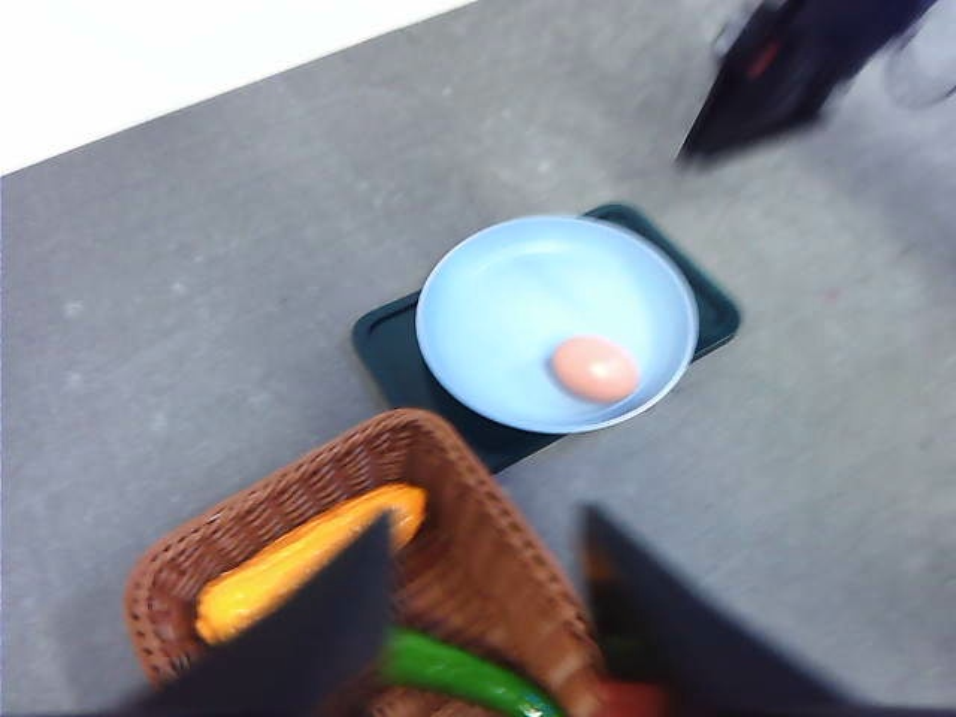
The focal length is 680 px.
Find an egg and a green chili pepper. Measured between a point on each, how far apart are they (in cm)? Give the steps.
Egg: at (592, 366), depth ≈ 46.8 cm
Green chili pepper: at (423, 663), depth ≈ 35.2 cm
Offset across the image ≈ 18.4 cm
Depth offset = 46.8 - 35.2 = 11.6 cm
Distance = sqrt(offset across the image^2 + depth offset^2) = sqrt(18.4^2 + 11.6^2) = 21.8 cm
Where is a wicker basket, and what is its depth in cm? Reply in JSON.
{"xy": [483, 586], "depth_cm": 40.0}
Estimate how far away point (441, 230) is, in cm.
59.3
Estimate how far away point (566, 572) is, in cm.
42.2
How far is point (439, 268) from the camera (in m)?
0.528
